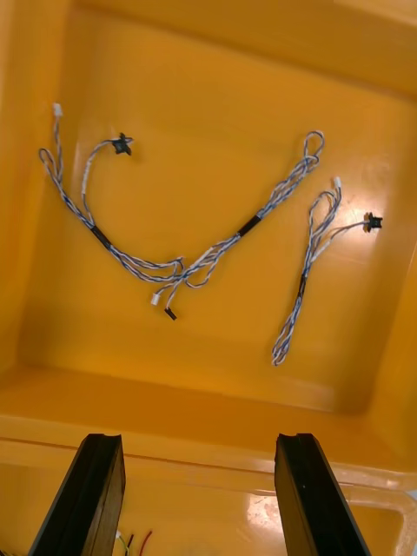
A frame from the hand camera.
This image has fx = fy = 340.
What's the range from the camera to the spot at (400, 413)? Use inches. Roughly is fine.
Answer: 11 in.
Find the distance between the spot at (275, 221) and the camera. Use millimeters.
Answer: Close to 270 mm.
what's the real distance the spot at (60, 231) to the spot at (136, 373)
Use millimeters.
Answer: My estimate is 126 mm.
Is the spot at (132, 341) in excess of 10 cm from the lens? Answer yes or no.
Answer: Yes.
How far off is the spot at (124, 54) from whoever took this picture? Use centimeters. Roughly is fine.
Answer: 24 cm from the camera.
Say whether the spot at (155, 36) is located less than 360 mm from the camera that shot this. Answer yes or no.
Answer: Yes.
